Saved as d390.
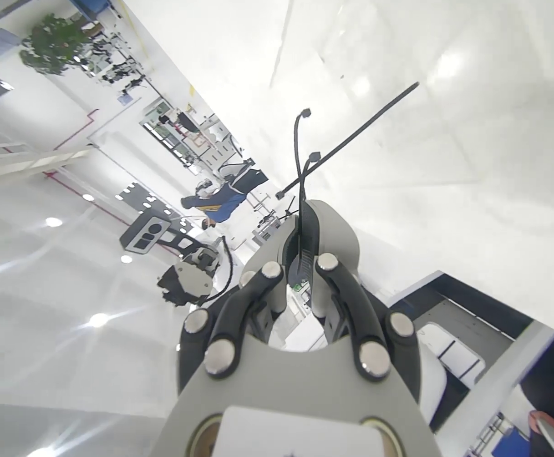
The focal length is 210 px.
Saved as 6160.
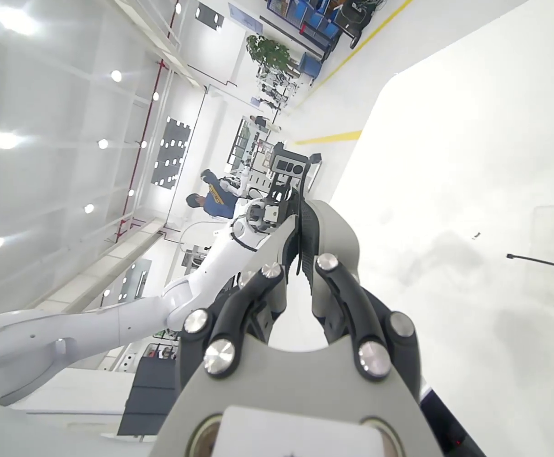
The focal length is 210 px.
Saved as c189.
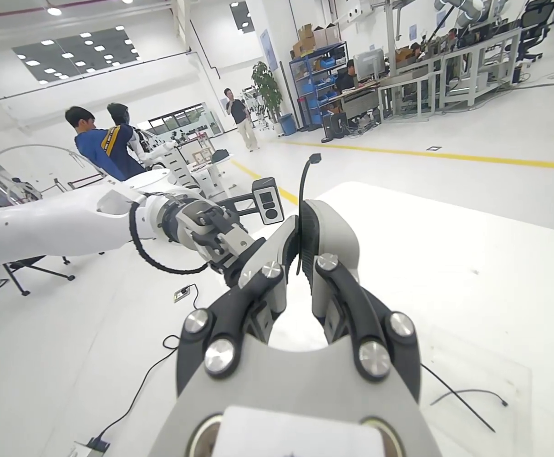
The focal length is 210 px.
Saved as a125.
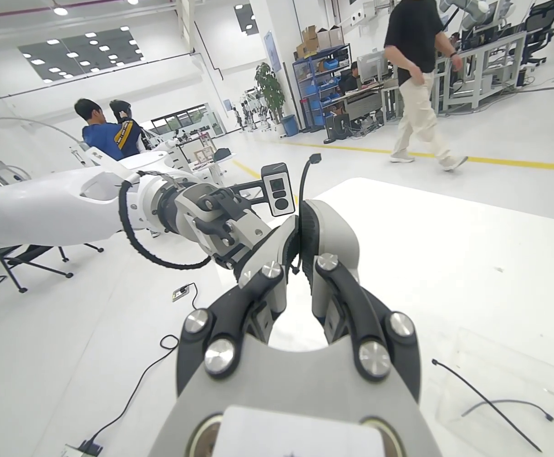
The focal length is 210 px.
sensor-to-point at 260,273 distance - 8.8 centimeters
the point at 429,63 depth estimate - 137.7 centimeters
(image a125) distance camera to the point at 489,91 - 252.1 centimeters
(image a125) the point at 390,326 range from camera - 6.5 centimeters
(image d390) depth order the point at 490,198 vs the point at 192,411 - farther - the point at 490,198
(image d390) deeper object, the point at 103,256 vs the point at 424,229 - the point at 103,256
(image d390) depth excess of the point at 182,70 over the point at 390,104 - 37.7 centimeters
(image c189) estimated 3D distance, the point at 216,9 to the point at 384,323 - 752.4 centimeters
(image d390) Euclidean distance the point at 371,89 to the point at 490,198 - 9.6 centimeters
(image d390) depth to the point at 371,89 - 11.4 centimeters
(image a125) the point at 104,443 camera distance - 103.5 centimeters
